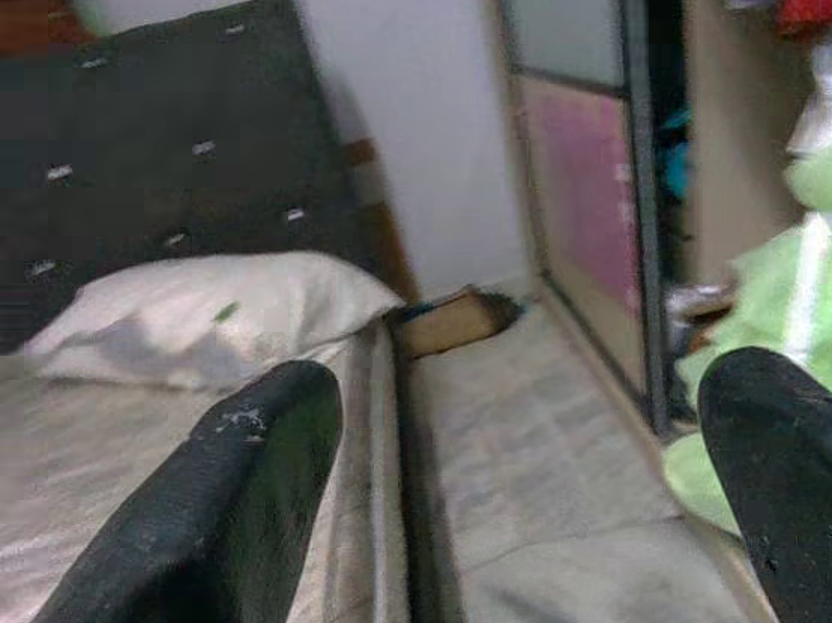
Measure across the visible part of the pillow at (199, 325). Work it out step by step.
True size ≈ 58.4 cm
Opposite edges: (40, 332), (378, 318)
Apparent size = √((378 − 40)² + (332 − 318)²) = 338 px
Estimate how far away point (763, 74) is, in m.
0.800
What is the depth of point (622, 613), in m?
0.917
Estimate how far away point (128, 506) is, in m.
0.063
